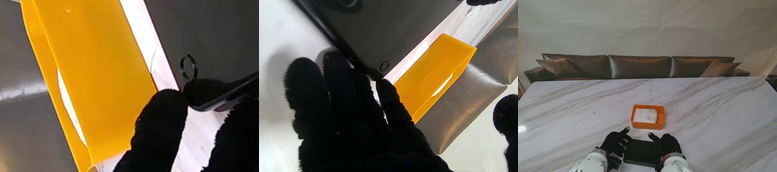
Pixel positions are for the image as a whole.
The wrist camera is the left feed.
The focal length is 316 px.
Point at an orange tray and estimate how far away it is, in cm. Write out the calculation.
Position in the image: (88, 64)
Endpoints: (55, 61), (131, 29)
Apparent span = √((131 - 55)² + (61 - 29)²) = 82 px
Physical span ≈ 5.9 cm
Distance = focal length × physical span / apparent span = 316 × 5.9 / 82 = 22.7 cm
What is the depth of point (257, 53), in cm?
12.8
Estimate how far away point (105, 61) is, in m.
0.212
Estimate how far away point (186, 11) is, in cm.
16.5
